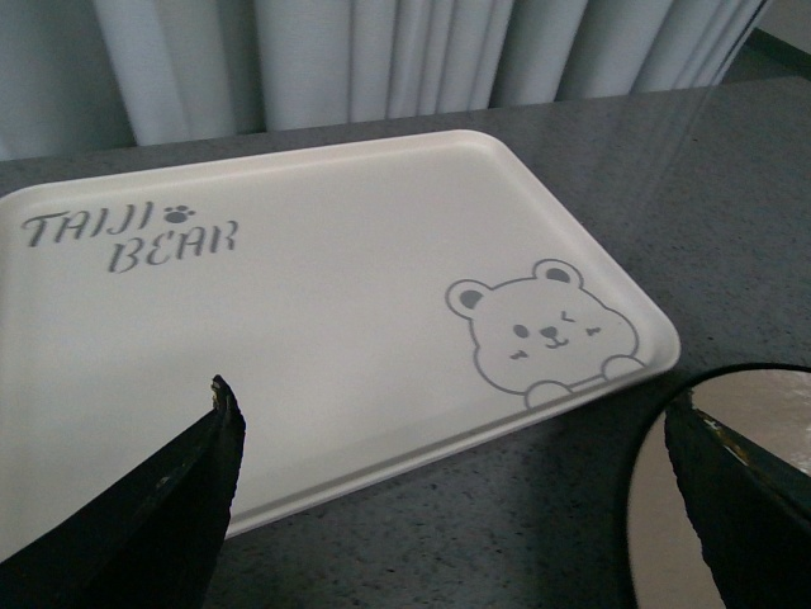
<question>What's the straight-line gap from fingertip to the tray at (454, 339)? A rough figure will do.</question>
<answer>20cm.</answer>
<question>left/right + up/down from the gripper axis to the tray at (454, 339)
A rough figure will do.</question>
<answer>Right by 2cm, then down by 10cm.</answer>
